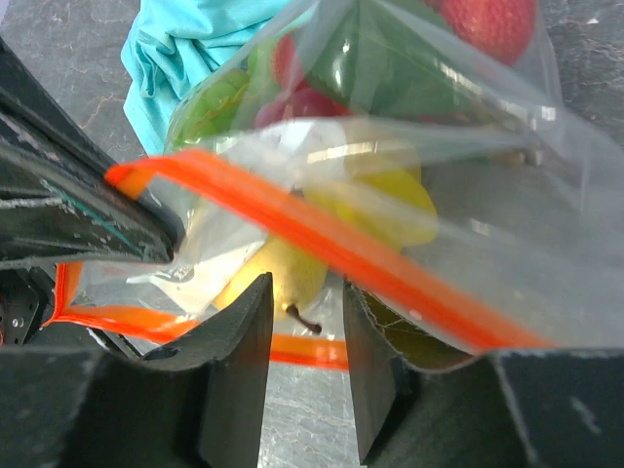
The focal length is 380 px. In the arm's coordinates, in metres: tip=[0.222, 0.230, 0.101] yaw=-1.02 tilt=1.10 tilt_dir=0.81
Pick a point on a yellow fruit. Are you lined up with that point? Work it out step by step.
Yellow fruit: pixel (299, 273)
Going straight down, the gripper lands at: (377, 283)
Error right in the picture ~ -0.016 m
Error up in the picture ~ 0.003 m
Picture right, in the arm's axes = (cos(yaw), sin(yaw)) = (cos(-1.02), sin(-1.02)) = (0.523, -0.852)
Picture up, in the arm's axes = (-sin(yaw), cos(yaw)) = (0.852, 0.523)
Move = error right * picture right + error up * picture up = -0.016 * (0.523, -0.852) + 0.003 * (0.852, 0.523) = (-0.006, 0.015) m
Target = tip + move = (0.222, 0.230) + (-0.006, 0.015) = (0.216, 0.245) m
Length of the move = sqrt((-0.006)**2 + 0.015**2) = 0.016 m
Lined up (within 0.02 m)? 0.016 < 0.02, so yes
